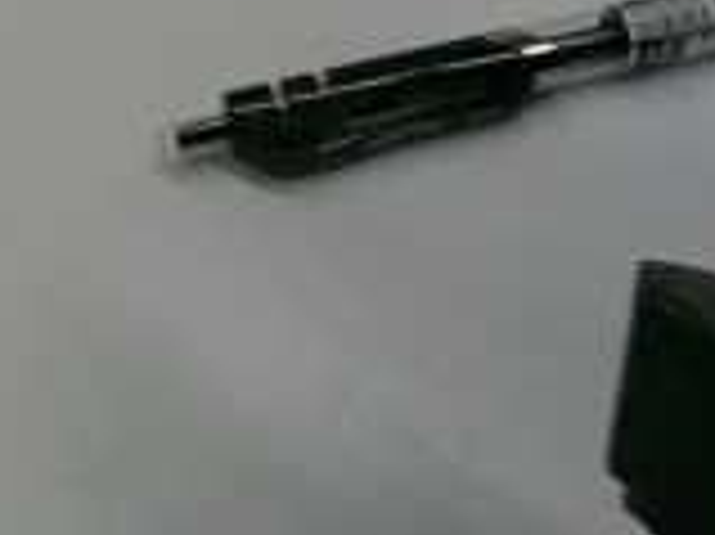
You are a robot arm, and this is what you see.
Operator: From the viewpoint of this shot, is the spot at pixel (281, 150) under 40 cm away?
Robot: Yes.
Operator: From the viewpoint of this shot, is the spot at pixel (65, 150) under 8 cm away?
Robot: No.
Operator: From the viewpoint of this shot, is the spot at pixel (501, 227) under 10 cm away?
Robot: No.
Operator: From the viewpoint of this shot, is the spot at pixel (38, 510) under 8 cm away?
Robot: No.
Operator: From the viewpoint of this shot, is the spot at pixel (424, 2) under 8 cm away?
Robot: No.
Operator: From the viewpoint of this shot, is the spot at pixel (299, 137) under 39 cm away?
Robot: Yes.
